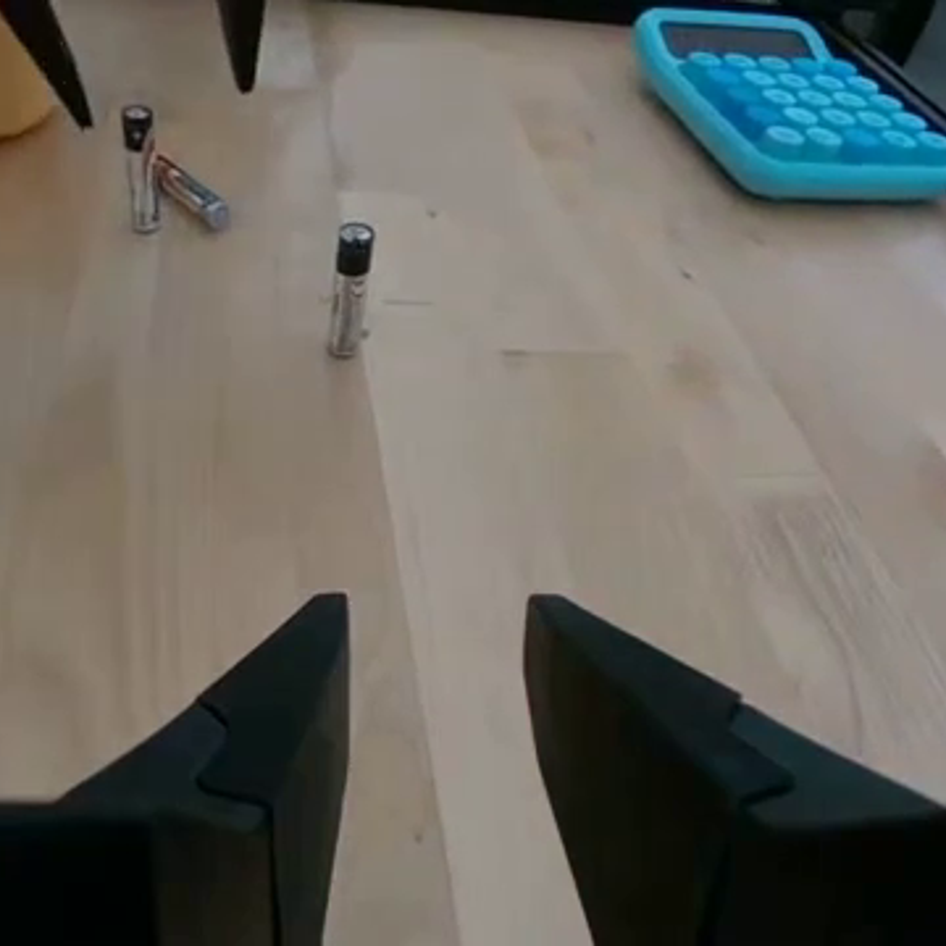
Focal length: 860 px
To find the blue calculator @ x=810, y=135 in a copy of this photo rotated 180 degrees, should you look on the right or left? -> left
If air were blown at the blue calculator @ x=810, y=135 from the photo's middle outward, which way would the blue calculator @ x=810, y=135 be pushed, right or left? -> right
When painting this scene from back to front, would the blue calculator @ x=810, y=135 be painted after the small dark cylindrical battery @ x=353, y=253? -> no
